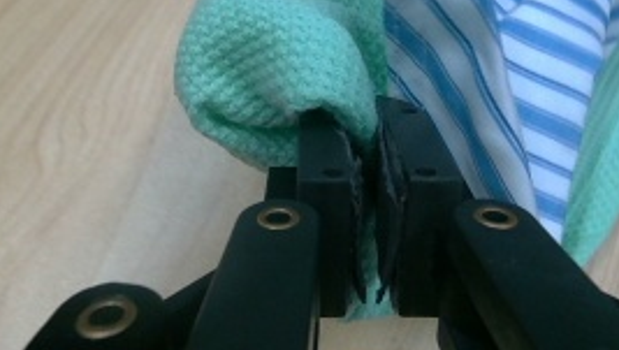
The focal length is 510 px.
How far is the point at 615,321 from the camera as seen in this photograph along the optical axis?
55 millimetres

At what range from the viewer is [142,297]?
0.214 feet

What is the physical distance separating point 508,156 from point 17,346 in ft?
0.462

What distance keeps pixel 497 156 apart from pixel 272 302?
65 millimetres

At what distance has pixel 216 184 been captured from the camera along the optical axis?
0.163m

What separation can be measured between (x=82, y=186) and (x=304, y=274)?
123 millimetres

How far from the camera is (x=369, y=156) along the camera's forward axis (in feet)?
0.338

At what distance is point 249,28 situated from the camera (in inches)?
3.81

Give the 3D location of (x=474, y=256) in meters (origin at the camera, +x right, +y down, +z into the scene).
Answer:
(0.022, 0.011, 0.068)

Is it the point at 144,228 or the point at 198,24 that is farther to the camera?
the point at 144,228

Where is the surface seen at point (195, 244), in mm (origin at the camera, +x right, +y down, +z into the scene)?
(-35, 21, 156)

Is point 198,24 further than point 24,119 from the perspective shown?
No

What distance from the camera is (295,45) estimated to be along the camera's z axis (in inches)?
3.72

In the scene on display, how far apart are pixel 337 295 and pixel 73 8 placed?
16.6cm

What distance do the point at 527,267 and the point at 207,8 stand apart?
76mm

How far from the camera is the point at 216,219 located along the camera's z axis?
15.9 centimetres

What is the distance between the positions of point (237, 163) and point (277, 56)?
2.94 inches

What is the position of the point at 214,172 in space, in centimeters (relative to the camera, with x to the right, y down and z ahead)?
(-3.1, -0.1, 16.5)

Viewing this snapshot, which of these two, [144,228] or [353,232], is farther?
[144,228]

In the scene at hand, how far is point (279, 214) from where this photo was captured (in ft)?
0.254

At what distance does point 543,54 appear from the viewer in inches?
4.40
